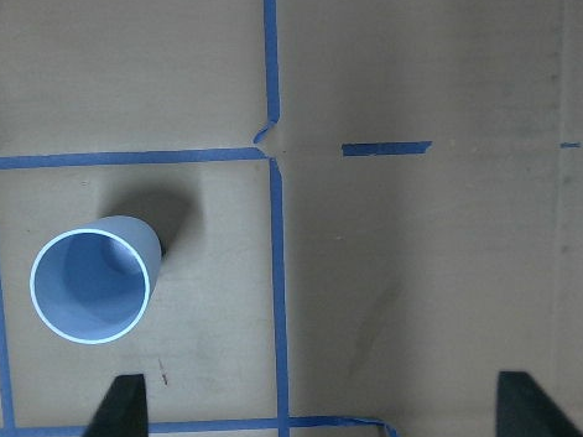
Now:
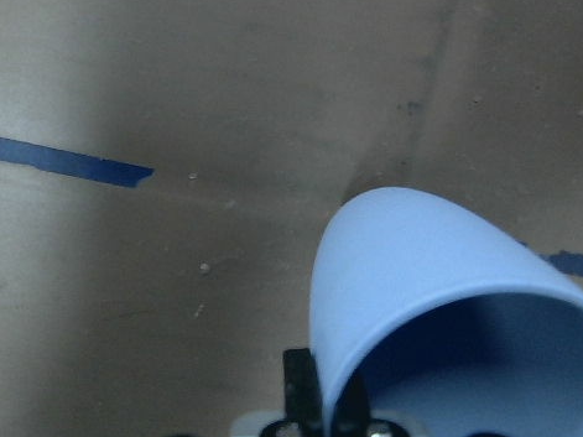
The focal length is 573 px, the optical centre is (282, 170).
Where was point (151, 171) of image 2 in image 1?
[431, 142]
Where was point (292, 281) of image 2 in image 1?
[513, 183]
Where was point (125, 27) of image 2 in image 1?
[406, 76]
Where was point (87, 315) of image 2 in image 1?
[412, 225]
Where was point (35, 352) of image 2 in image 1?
[389, 251]
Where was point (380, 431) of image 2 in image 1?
moved
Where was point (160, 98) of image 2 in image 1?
[429, 105]
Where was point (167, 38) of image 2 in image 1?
[427, 76]
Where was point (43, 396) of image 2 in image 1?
[397, 275]
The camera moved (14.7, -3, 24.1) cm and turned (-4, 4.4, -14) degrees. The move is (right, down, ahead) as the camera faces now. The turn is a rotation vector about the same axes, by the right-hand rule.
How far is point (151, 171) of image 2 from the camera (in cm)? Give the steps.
In image 1: (431, 142)
Lens distortion: small
With the camera's turn undone = (431, 142) rotated by (4, -4.4, 14) degrees = (393, 134)
Shift in x = 393 − 151 = 242 px
Pixels from centre = 393 − 282 = 111 px
Depth = (focal length × move right − pixels from centre × move ahead) ÷ shift = (573 × 14.7 − 111 × 24.1) ÷ 242 = (8423.1 − 2675.1) ÷ 242 = 5748 ÷ 242 = 23.8 cm
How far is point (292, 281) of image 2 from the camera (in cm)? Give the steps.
In image 1: (513, 183)
Lens distortion: small
With the camera's turn undone = (513, 183) rotated by (4, -4.4, 14) degrees = (458, 192)
Shift in x = 458 − 292 = 166 px
Pixels from centre = 458 − 282 = 176 px
Depth = (focal length × move right − pixels from centre × move ahead) ÷ shift = (573 × 14.7 − 176 × 24.1) ÷ 166 = (8423.1 − 4241.6) ÷ 166 = 4181.5 ÷ 166 = 25.2 cm
